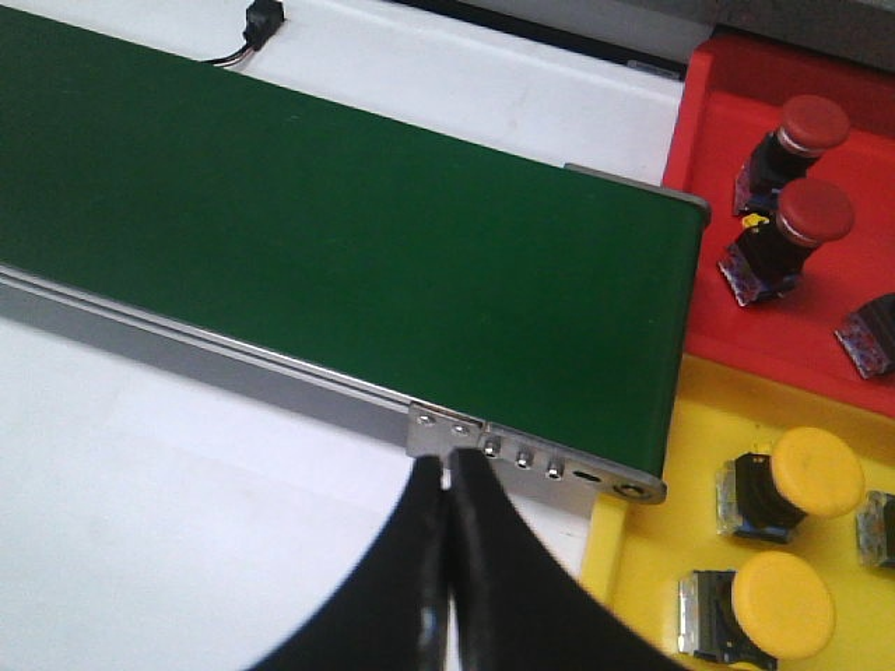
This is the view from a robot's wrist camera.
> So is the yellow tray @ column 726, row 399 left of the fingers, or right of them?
The answer is right.
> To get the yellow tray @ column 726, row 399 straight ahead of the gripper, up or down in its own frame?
It's down in the gripper's frame.
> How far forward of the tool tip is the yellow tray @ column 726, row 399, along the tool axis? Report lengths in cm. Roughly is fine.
Still 23 cm.
